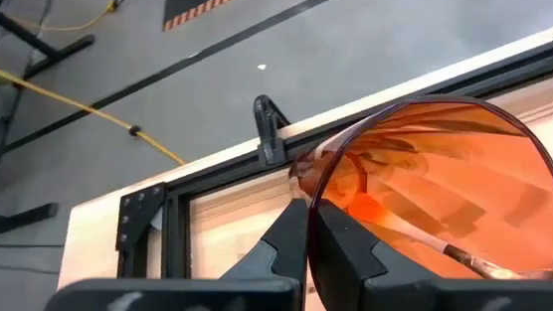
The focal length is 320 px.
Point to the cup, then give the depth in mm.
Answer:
(441, 192), 148 mm

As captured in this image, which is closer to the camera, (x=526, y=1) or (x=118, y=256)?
(x=118, y=256)

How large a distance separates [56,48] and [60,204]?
5.337 feet

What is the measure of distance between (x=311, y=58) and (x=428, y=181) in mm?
1467

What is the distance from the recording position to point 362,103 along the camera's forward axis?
0.295 metres

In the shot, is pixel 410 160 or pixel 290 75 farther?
pixel 290 75

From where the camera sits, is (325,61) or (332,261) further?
(325,61)

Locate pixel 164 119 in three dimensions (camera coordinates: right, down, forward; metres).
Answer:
(-0.619, -0.199, 1.804)

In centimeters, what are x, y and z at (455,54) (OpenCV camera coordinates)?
(69.6, -39.5, 123.3)

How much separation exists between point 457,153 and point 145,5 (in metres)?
2.787

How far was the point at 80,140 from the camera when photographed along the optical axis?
2.063 metres

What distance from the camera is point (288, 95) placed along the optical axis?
1500 millimetres

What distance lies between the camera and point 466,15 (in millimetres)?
1281

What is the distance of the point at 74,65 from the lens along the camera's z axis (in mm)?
2530

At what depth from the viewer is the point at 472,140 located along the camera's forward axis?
0.449 feet

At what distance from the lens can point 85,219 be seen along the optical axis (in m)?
0.404

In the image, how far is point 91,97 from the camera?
222.4 centimetres

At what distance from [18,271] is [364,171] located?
2.258 metres
